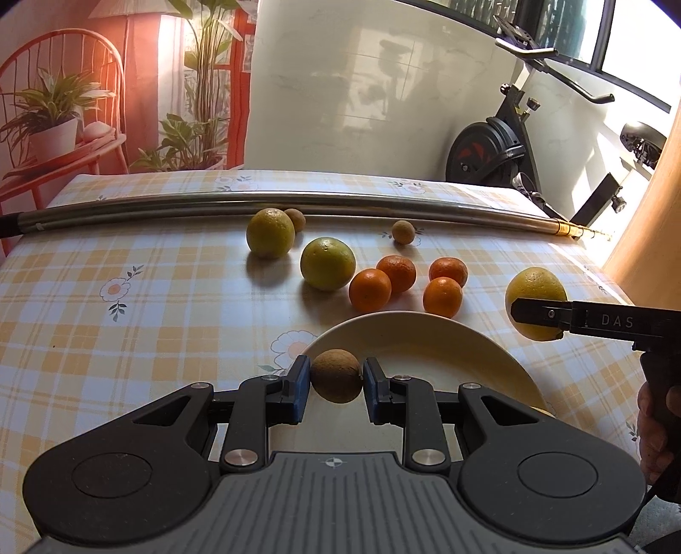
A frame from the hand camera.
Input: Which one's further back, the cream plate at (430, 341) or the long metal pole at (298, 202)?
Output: The long metal pole.
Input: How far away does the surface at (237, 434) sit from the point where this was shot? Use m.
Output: Around 0.069 m.
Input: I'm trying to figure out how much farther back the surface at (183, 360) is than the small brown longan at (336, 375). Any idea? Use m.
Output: Around 0.071 m.
